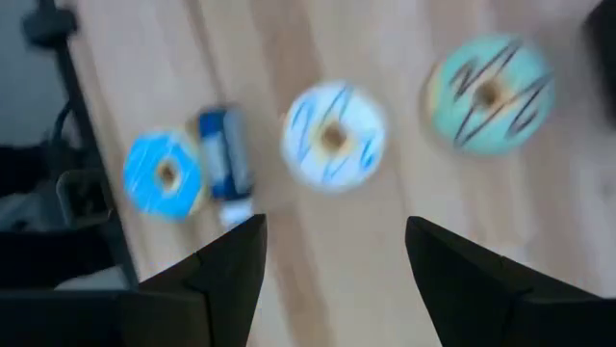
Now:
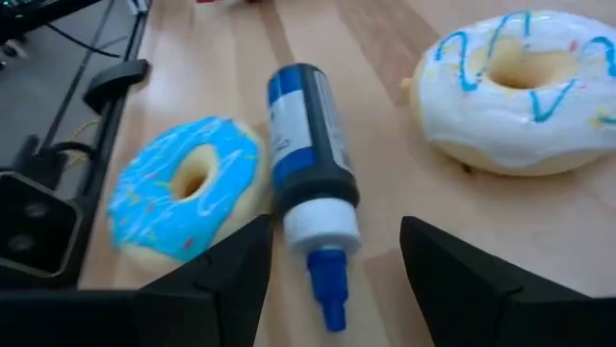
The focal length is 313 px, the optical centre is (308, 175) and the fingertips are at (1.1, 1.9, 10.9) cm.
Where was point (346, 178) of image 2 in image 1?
[246, 191]
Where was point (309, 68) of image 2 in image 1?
[224, 113]
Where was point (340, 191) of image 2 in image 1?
[243, 196]
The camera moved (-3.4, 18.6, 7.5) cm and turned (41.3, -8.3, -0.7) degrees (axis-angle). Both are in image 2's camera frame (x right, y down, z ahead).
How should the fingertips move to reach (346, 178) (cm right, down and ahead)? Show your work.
Same point in image 1: (246, 191)
Lens distortion: small
Corrected for the turn = (246, 191) rotated by (-41.3, 8.3, 0.7) degrees = (278, 475)
Shift in y = 475 - 178 = 297 px
Pixels from centre = 475 - 175 = 300 px
Depth = (focal length * move down - pixels from centre * move ahead) / shift = (313 * 18.6 - 300 * 7.5) / 297 = (5821.8 - 2250) / 297 = 3571.8 / 297 = 12.0 cm
Right of the camera = (x - centre x) * depth / focal length = (346 - 308) * 12.0 / 313 = 1.5 cm
Down from the camera = (y - centre y) * depth / focal length = (178 - 175) * 12.0 / 313 = 0.1 cm
Offset = (right, down, depth) - fingertips = (1.5, 0.1, 12.0) - (1.1, 1.9, 10.9) = (0.4, -1.8, 1.1) cm
Between the fingers? no
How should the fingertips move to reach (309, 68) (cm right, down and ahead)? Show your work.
Same point in image 1: (224, 113)
Lens distortion: small
Corrected for the turn = (224, 113) rotated by (-41.3, 8.3, 0.7) degrees = (265, 354)
Shift in y = 354 - 68 = 286 px
Pixels from centre = 354 - 175 = 179 px
Depth = (focal length * move down - pixels from centre * move ahead) / shift = (313 * 18.6 - 179 * 7.5) / 286 = (5821.8 - 1342.5) / 286 = 4479.3 / 286 = 15.7 cm
Right of the camera = (x - centre x) * depth / focal length = (309 - 308) * 15.7 / 313 = 0.1 cm
Down from the camera = (y - centre y) * depth / focal length = (68 - 175) * 15.7 / 313 = -5.4 cm
Offset = (right, down, depth) - fingertips = (0.1, -5.4, 15.7) - (1.1, 1.9, 10.9) = (-1.0, -7.3, 4.8) cm
Between the fingers? no
